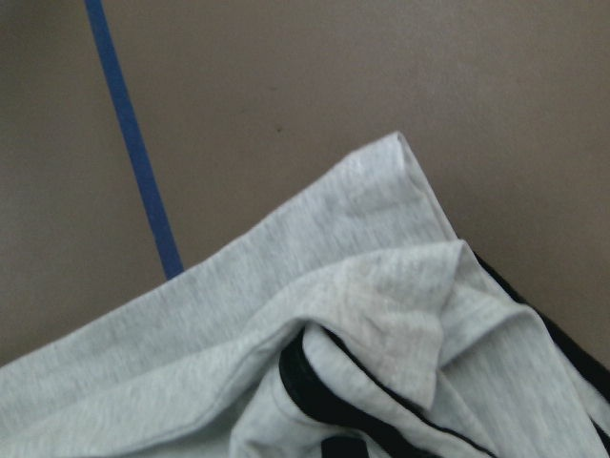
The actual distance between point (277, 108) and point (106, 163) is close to 9.8 cm.
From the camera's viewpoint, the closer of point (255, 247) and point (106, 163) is point (255, 247).
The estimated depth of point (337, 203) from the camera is 18.3 cm.
